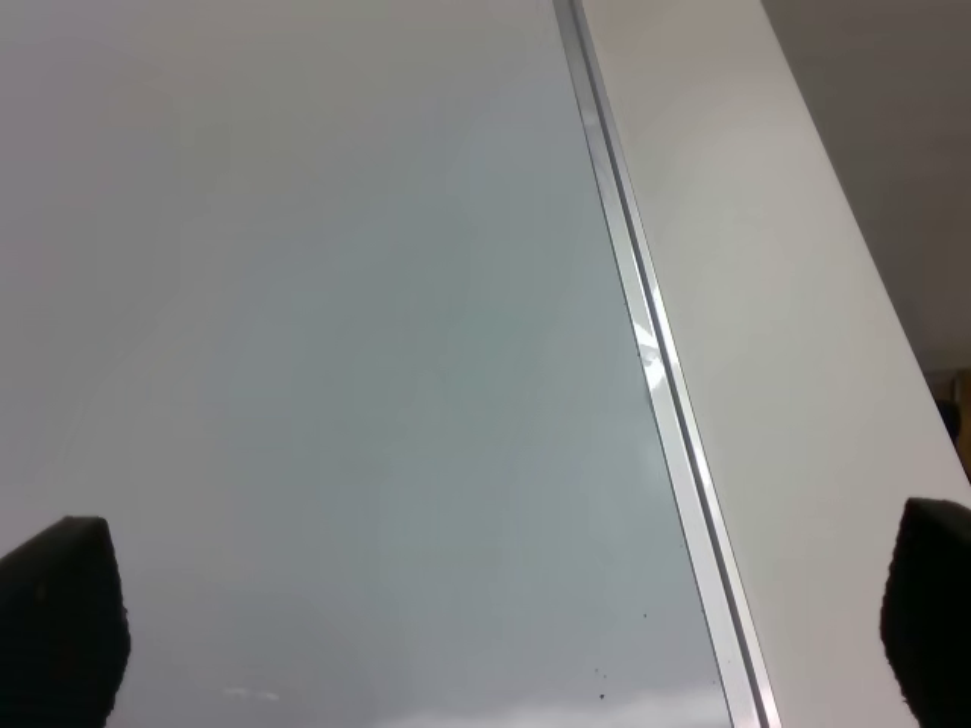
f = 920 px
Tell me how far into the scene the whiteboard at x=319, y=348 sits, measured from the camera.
44.1cm
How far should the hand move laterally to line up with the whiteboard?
left: 7.4cm
